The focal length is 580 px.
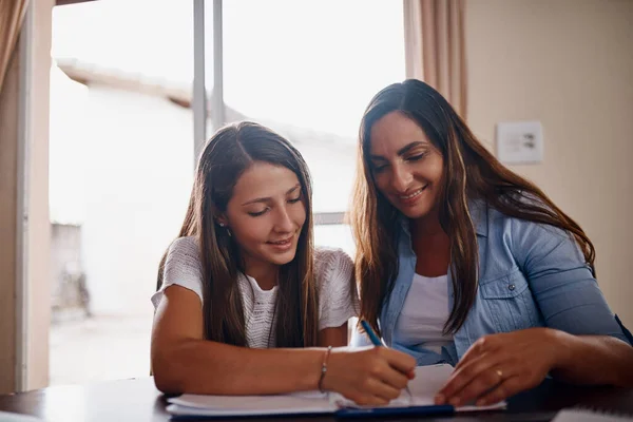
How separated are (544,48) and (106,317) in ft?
9.14

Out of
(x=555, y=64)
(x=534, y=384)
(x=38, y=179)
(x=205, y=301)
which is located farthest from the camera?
(x=38, y=179)

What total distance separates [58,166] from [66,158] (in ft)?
0.23

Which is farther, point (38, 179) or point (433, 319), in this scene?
point (38, 179)

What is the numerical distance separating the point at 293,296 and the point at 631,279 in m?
1.73

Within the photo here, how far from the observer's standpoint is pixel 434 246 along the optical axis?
1387 mm

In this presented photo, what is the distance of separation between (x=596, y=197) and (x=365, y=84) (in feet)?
3.83

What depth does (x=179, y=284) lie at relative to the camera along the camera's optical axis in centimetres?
112

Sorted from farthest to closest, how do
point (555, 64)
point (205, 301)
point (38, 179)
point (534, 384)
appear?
point (38, 179) > point (555, 64) > point (205, 301) > point (534, 384)

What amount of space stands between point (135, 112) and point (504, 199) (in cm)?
264

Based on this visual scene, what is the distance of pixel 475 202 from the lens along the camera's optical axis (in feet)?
4.42

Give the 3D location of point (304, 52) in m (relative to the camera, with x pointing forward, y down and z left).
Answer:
(2.97, -0.81, 0.06)

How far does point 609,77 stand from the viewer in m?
2.41

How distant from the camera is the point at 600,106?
2408 millimetres

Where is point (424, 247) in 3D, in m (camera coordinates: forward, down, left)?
(1.40, 0.09, -0.26)

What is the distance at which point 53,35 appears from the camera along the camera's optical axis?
3346mm

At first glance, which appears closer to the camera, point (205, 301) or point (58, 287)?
point (205, 301)

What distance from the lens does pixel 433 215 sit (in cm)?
142

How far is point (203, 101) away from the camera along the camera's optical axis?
3.00 metres

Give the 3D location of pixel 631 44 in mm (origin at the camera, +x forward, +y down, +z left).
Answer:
(2393, -684, -1297)

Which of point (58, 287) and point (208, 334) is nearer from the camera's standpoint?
point (208, 334)

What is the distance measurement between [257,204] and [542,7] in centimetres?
182

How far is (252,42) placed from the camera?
3.05 meters
